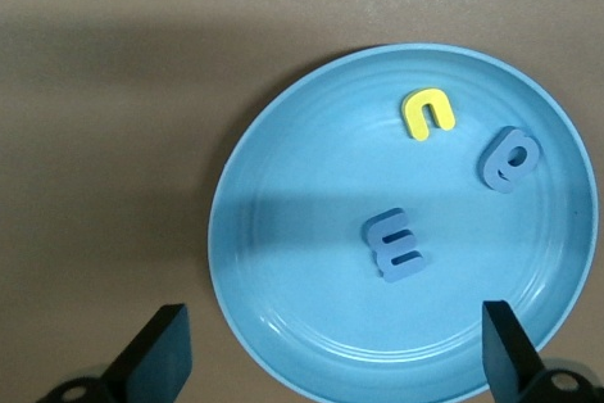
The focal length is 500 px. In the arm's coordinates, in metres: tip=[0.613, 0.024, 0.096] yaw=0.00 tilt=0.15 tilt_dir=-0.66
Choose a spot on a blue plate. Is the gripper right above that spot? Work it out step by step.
Blue plate: pixel (328, 158)
Where the gripper would land: (325, 206)
Error right in the image ≈ 0.003 m
Error up in the image ≈ 0.025 m
Image right, in the arm's axes = (cos(yaw), sin(yaw)) = (cos(0.00), sin(0.00)) = (1.000, 0.000)
Image up, in the arm's axes = (-sin(yaw), cos(yaw)) = (0.000, 1.000)
Move = error right · image right + error up · image up = 0.003 · (1.000, 0.000) + 0.025 · (0.000, 1.000) = (0.003, 0.025) m
New position = tip + move = (0.613, 0.024) + (0.003, 0.025) = (0.616, 0.049) m
Length of the move = √(0.003² + 0.025²) = 0.025 m
Lined up (within 0.02 m)? 0.025 ≥ 0.02, so no
